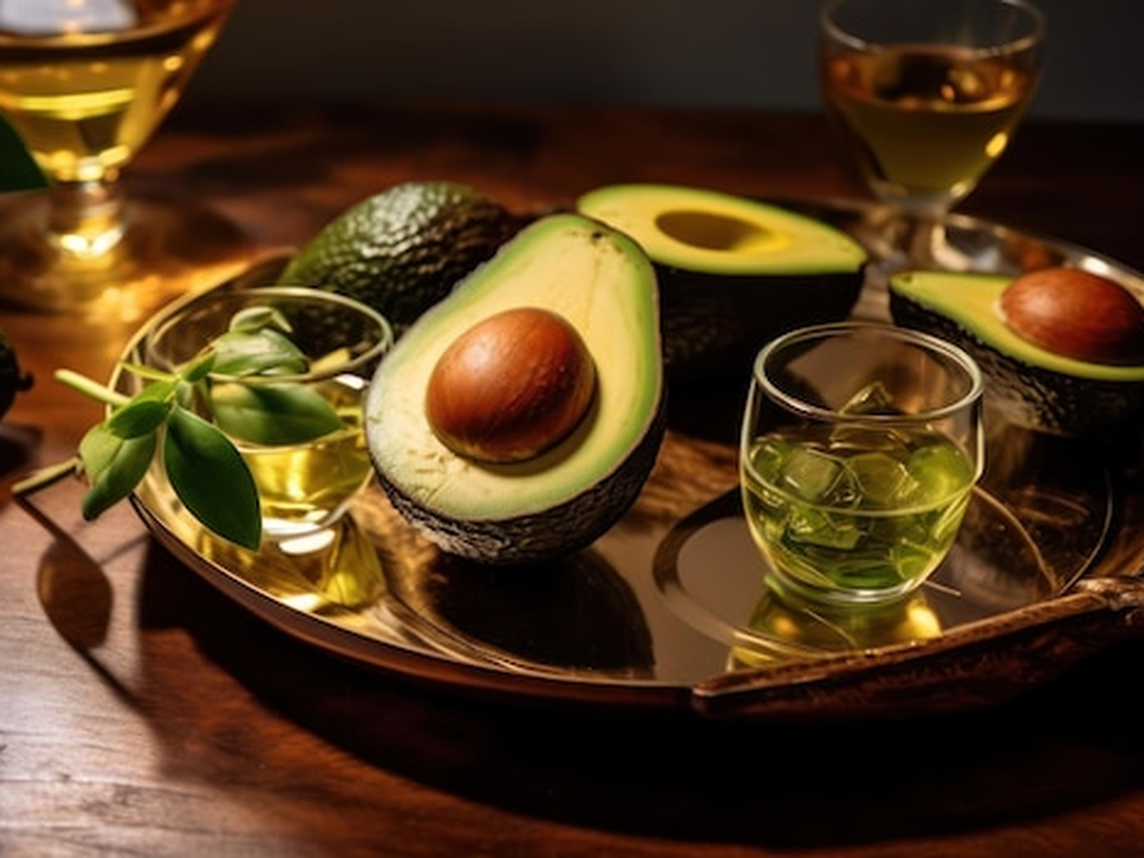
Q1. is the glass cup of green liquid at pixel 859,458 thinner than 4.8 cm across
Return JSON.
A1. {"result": false}

